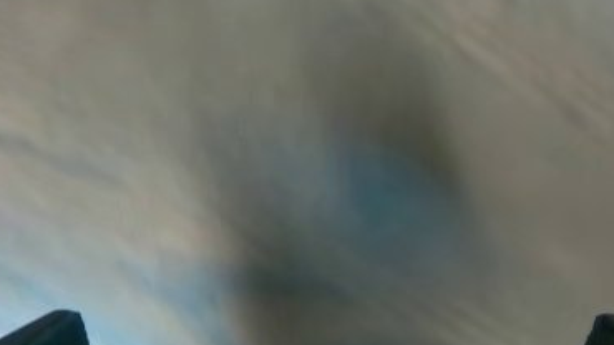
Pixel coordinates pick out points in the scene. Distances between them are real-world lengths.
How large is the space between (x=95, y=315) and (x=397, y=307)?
0.532ft

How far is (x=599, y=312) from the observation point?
13.35 inches

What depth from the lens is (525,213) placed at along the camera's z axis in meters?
0.347

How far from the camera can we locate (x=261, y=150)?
31.9 centimetres

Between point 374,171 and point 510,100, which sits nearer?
point 374,171

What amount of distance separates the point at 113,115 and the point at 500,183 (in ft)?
0.794

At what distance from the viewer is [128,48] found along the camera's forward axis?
1.043ft

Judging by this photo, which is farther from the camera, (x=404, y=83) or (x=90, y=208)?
(x=404, y=83)

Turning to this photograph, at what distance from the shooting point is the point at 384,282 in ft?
1.032

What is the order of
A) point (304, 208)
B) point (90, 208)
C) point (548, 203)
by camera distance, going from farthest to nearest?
point (548, 203)
point (304, 208)
point (90, 208)

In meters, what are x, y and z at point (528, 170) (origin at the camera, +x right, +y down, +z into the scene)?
(0.149, -0.002, 0.356)

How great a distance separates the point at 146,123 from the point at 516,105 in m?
0.246

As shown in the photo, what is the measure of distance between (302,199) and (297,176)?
0.046 feet

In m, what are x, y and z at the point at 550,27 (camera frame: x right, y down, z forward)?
(0.185, -0.110, 0.397)

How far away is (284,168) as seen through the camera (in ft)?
1.047

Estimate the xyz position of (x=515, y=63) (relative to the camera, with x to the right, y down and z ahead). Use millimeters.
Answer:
(151, -79, 379)

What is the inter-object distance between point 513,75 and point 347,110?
0.131m

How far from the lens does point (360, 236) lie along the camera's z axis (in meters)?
0.319

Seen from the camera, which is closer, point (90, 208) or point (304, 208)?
point (90, 208)

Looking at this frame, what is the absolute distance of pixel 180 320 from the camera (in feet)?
0.935

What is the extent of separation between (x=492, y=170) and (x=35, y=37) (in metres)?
0.288

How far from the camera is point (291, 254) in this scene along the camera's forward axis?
0.307 m

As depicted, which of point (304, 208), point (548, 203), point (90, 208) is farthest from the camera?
point (548, 203)
